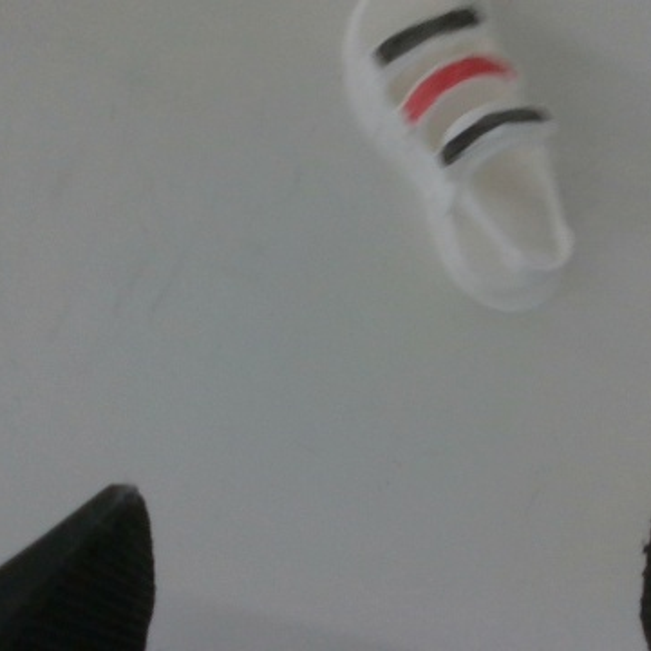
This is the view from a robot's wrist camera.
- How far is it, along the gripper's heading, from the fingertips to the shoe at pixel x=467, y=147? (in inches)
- 6.4 in.
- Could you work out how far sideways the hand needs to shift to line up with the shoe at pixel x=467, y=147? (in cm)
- 2.8 cm to the right.
